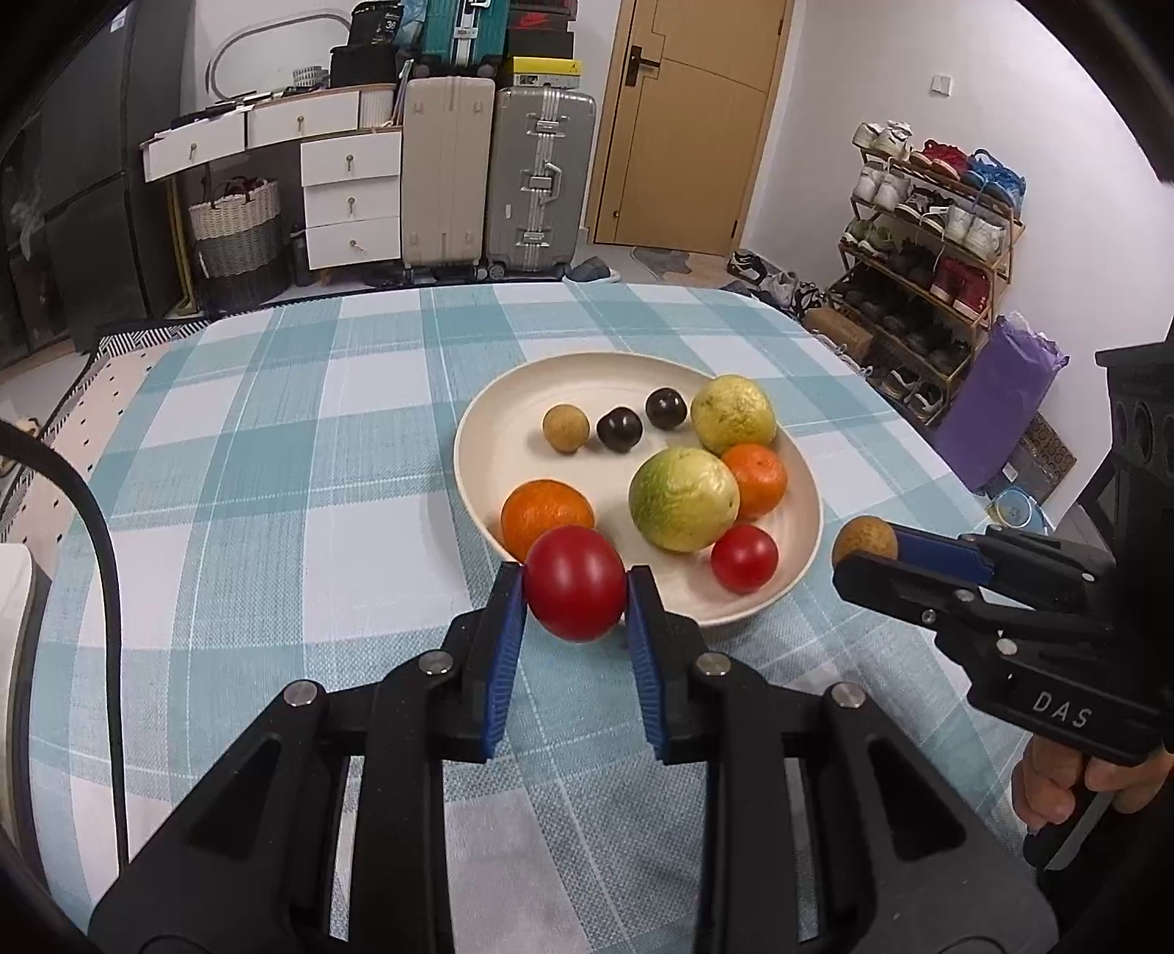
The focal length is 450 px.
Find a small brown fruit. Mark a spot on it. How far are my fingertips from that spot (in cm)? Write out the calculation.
Where the fingertips would meet: pixel (574, 578), depth ≈ 13.1 cm
Small brown fruit: pixel (566, 428), depth ≈ 28.9 cm
Ahead = object depth - fingertip depth = 28.9 - 13.1 = 15.8 cm
Right of the fingertips ≈ -0.6 cm
Down from the fingertips ≈ -5.5 cm
Distance = √(ahead² + right² + down²) = √(15.8² + (-0.6)² + (-5.5)²) = 16.7 cm
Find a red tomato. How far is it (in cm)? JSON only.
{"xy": [574, 582], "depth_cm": 12.3}
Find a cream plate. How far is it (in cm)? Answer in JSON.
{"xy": [485, 426], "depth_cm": 28.7}
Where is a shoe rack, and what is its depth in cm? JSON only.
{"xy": [932, 243], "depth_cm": 131.4}
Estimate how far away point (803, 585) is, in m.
0.250
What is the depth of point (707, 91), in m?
1.879
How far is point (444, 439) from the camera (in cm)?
30.2
